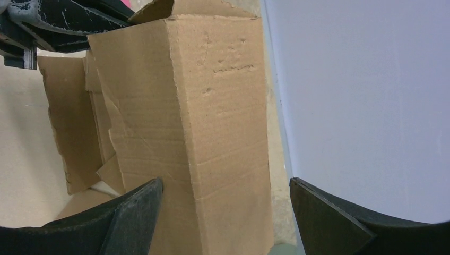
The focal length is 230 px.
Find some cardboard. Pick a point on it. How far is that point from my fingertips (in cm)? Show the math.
Where the fingertips would meet: pixel (226, 171), depth ≈ 14.8 cm
Cardboard: pixel (180, 63), depth ≈ 11.4 cm
Ahead = object depth − fingertip depth = 11.4 − 14.8 = -3.4 cm
Right of the fingertips ≈ -2.2 cm
Down from the fingertips ≈ -5.9 cm
Straight-line distance = √(ahead² + right² + down²) = √((-3.4)² + (-2.2)² + (-5.9)²) = 7.2 cm
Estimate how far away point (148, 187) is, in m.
0.118
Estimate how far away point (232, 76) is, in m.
0.137
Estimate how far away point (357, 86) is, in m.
0.426
